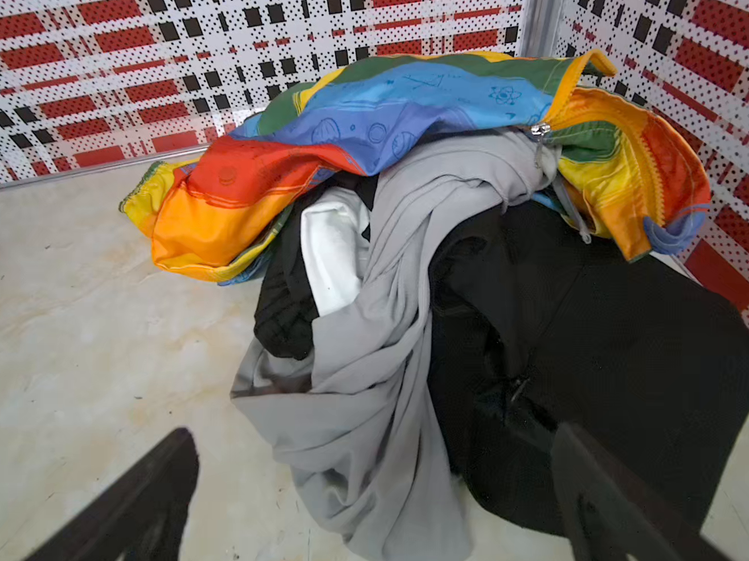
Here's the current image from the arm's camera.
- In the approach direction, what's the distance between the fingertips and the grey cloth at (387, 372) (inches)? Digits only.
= 3.9
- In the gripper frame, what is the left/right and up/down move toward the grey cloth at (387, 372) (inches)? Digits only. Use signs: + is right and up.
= (0.3, -3.0)
